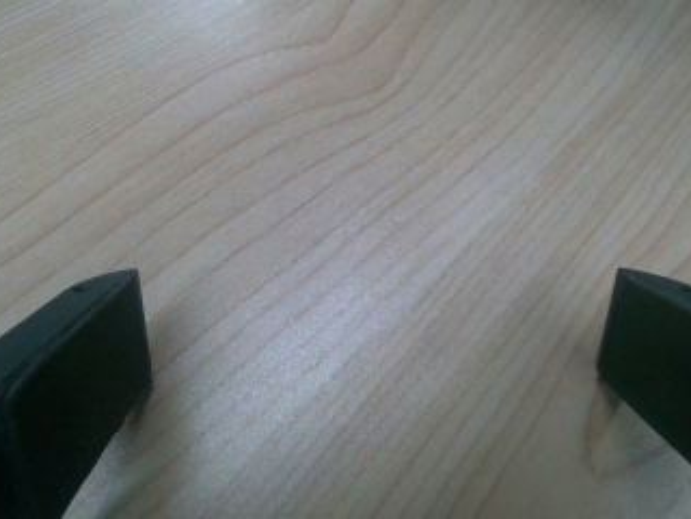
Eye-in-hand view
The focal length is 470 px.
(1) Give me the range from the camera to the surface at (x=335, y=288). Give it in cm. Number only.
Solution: 10.5
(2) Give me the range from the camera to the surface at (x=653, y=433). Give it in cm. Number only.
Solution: 9.6
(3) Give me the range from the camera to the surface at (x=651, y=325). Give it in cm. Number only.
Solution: 7.9
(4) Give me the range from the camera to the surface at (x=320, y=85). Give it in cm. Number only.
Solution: 13.2
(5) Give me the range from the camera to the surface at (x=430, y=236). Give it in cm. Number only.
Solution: 11.2
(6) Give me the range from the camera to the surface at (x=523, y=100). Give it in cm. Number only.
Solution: 13.2
